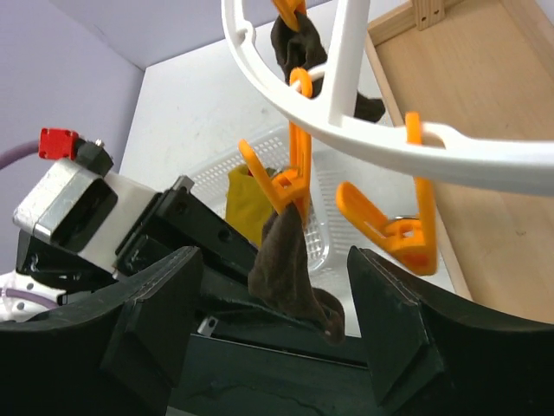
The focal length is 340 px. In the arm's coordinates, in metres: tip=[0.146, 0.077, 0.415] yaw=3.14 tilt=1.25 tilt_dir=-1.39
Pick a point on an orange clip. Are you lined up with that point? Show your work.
Orange clip: pixel (289, 186)
Spot straight below the gripper: (276, 252)
Gap right in the image ~ 0.013 m
Gap up in the image ~ 0.026 m
Image right, in the arm's axes = (cos(yaw), sin(yaw)) = (cos(3.14), sin(3.14)) = (-1.000, 0.002)
Image up, in the arm's axes = (-sin(yaw), cos(yaw)) = (-0.002, -1.000)
Move = gap right * image right + gap up * image up = 0.013 * (-1.000, 0.002) + 0.026 * (-0.002, -1.000) = (-0.013, -0.026) m
New position = tip + move = (0.146, 0.077) + (-0.013, -0.026) = (0.133, 0.051) m
Length of the move = sqrt((-0.013)**2 + (-0.026)**2) = 0.029 m
Lined up (within 0.02 m)? 0.029 >= 0.02, so no
